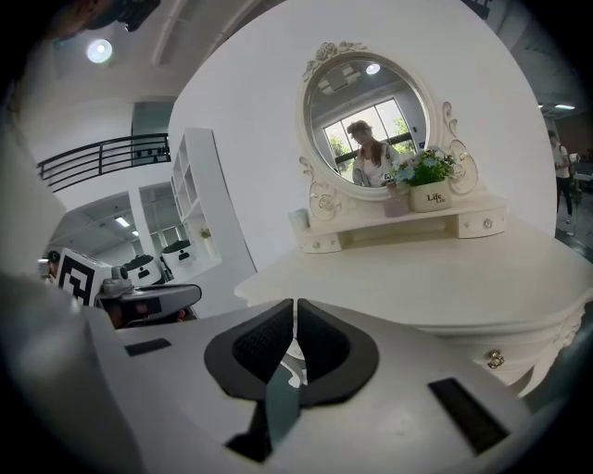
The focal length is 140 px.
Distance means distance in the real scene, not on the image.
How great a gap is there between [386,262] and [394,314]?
0.579ft

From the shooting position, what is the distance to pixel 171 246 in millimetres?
1716

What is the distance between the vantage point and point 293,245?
0.833 metres

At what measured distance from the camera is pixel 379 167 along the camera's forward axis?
0.436 m

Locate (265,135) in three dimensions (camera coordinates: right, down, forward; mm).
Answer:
(-179, -551, 681)

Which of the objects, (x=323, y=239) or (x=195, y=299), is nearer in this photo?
(x=195, y=299)

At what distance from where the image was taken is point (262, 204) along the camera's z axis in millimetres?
874

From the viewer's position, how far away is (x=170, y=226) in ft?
9.088

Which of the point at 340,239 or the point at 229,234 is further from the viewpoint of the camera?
the point at 229,234

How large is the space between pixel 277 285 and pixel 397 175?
0.482 metres

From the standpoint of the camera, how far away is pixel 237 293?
0.439 meters

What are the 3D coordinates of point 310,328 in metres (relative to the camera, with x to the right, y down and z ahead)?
(0.009, 0.061, 0.080)

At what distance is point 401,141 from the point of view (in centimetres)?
36.5

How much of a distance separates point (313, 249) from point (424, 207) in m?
0.406

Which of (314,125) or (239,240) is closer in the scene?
(314,125)

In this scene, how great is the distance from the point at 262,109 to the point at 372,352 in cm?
97.9

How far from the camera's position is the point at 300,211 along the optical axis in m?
0.660

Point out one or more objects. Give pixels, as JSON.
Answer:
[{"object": "knob", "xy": [496, 360]}]
